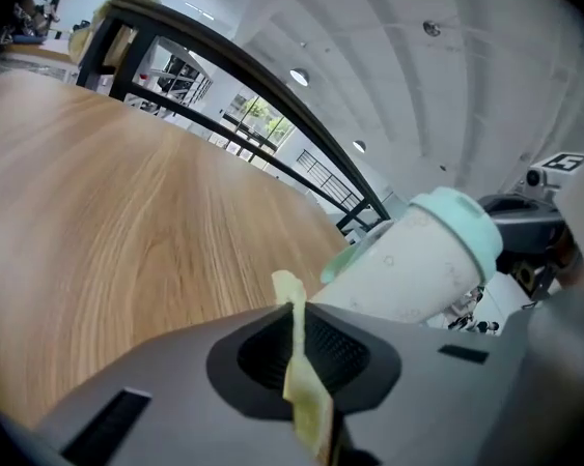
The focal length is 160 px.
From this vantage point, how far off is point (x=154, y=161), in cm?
16.1 cm.
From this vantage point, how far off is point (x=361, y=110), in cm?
406.8 cm.
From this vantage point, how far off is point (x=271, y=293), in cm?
17.8 cm.
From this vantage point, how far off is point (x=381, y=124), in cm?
403.8 cm.
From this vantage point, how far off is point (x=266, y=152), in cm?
58.2 cm.
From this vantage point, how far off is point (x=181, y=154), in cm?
21.4 cm.
